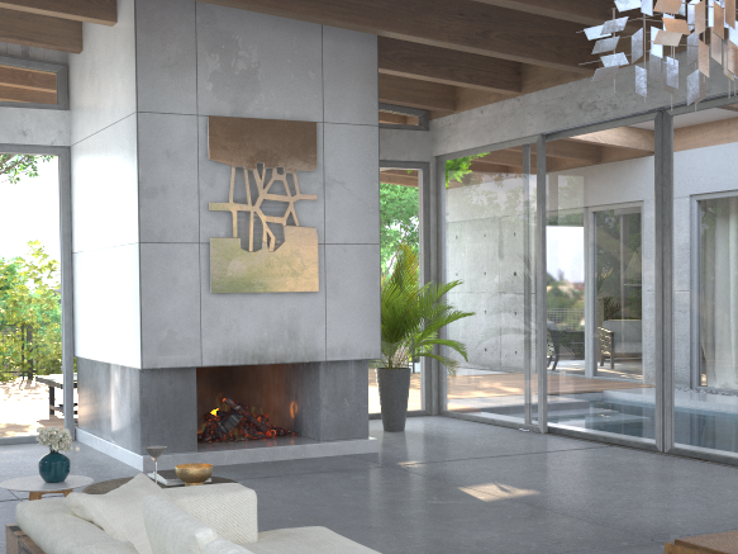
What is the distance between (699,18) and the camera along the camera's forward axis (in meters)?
3.51

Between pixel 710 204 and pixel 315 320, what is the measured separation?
10.4 feet

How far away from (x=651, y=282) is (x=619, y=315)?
1.54 ft

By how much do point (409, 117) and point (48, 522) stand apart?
8.49m

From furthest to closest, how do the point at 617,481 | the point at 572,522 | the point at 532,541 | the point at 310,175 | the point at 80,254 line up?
the point at 80,254
the point at 310,175
the point at 617,481
the point at 572,522
the point at 532,541

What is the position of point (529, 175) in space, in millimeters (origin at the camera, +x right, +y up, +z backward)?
(1485, 933, -10550)

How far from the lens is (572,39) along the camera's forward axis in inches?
373

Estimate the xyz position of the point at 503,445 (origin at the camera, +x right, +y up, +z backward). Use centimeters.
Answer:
(114, -144, -958)

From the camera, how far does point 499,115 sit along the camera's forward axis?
10.9 metres

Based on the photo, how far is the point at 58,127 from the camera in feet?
33.2

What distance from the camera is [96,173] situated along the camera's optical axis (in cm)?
935

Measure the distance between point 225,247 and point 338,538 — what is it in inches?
168

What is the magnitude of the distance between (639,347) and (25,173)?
18.3ft

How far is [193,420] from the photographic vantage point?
28.3 feet

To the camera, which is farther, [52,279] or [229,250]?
[52,279]

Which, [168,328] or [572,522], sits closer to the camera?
[572,522]

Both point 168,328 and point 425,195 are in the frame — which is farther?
point 425,195

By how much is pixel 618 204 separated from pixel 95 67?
4526mm

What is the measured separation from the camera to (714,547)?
4257 mm

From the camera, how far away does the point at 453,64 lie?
33.5 feet

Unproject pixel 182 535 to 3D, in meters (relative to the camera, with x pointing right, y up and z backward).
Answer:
(-0.53, -0.73, -3.14)

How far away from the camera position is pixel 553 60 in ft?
30.7

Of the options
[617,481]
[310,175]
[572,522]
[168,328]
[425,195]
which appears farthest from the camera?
[425,195]
